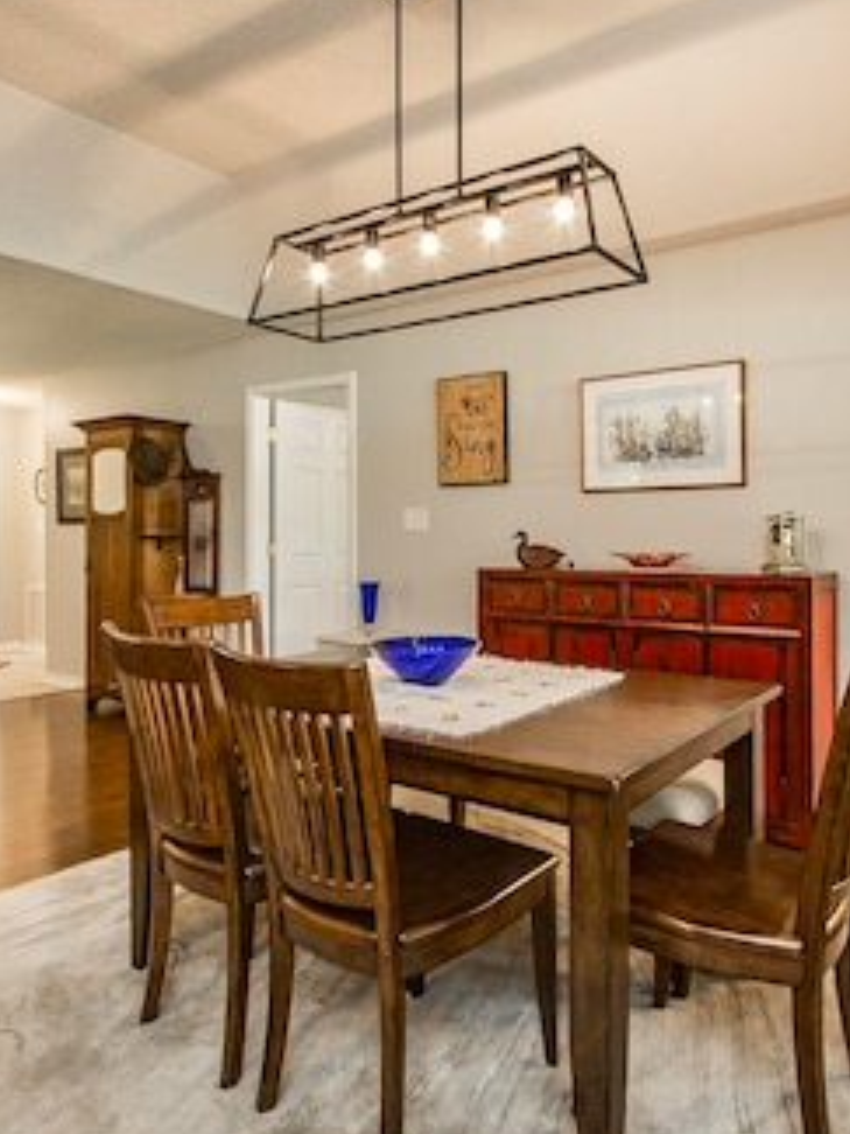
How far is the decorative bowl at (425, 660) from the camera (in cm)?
223.2
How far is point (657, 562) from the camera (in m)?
3.477
